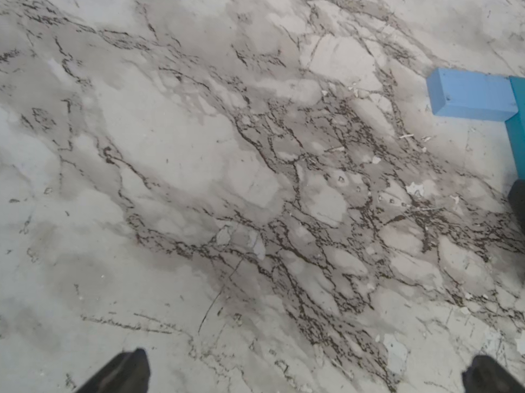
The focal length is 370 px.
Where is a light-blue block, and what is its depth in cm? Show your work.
Location: (466, 93)
Edges: (428, 90), (515, 98)
Span in pixels = √((515 - 428)² + (98 - 90)²) = 87 px
True span ≈ 6.4 cm
Depth = focal length × true span / span in pixels = 370 × 6.4 / 87 = 27.2 cm
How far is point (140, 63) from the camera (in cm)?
21.3
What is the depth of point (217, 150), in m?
0.20
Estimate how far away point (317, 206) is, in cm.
20.9
